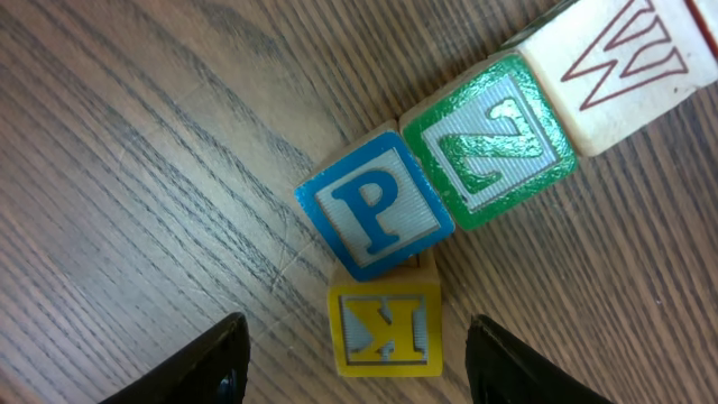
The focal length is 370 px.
Q: Could you tell me the width of the pale yellow block @ (385,310)? Measure in inches. Round it.
A: ~1 inch
Q: Depth of the pale yellow block @ (385,310) from the viewer? Measure in inches. Round it.
A: ~4 inches
